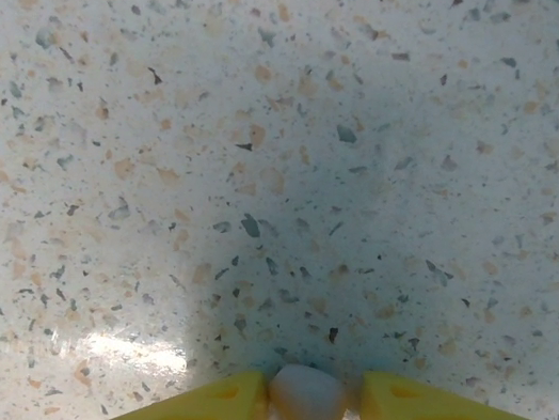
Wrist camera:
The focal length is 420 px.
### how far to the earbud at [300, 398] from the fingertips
About 6 mm straight-line.

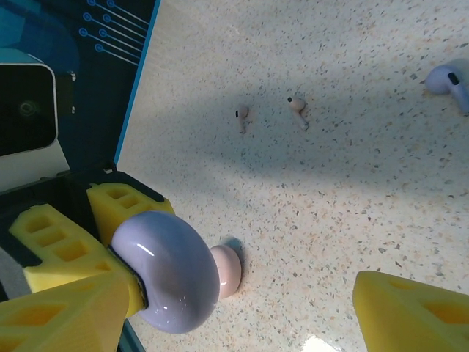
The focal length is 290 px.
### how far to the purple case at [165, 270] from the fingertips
About 26 mm straight-line.

